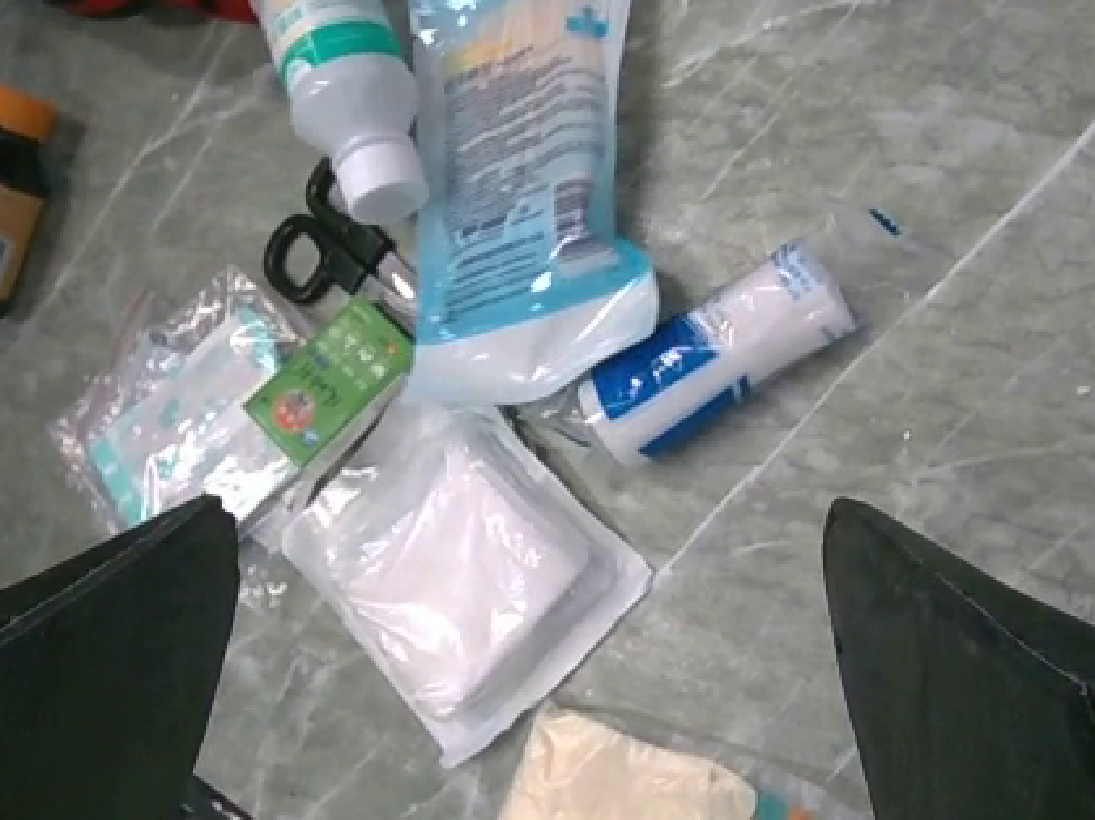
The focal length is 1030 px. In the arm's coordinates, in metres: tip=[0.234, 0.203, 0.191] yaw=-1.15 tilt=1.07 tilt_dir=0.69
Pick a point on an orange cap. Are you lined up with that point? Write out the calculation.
Orange cap: at (3, 108)
Spot straight below the gripper: (817, 524)
Gap right in the image: about -0.326 m
Gap up in the image: about 0.173 m
Image right, in the arm's axes = (cos(yaw), sin(yaw)) = (cos(-1.15), sin(-1.15)) = (0.408, -0.913)
Image up, in the arm's axes = (-sin(yaw), cos(yaw)) = (0.913, 0.408)
Move = gap right * image right + gap up * image up = -0.326 * (0.408, -0.913) + 0.173 * (0.913, 0.408) = (0.025, 0.368) m
Target = tip + move = (0.234, 0.203) + (0.025, 0.368) = (0.259, 0.571) m
Length of the move = sqrt(0.025^2 + 0.368^2) = 0.369 m
Lined up (within 0.02 m)? 0.369 >= 0.02, so no
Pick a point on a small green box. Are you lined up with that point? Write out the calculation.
Small green box: at (356, 359)
Spot straight below the gripper: (817, 524)
Gap right in the image: about -0.152 m
Gap up in the image: about 0.056 m
Image right, in the arm's axes = (cos(yaw), sin(yaw)) = (cos(-1.15), sin(-1.15)) = (0.408, -0.913)
Image up, in the arm's axes = (-sin(yaw), cos(yaw)) = (0.913, 0.408)
Move = gap right * image right + gap up * image up = -0.152 * (0.408, -0.913) + 0.056 * (0.913, 0.408) = (-0.011, 0.162) m
Target = tip + move = (0.234, 0.203) + (-0.011, 0.162) = (0.223, 0.365) m
Length of the move = sqrt((-0.011)^2 + 0.162^2) = 0.162 m
Lined up (within 0.02 m)? 0.162 >= 0.02, so no
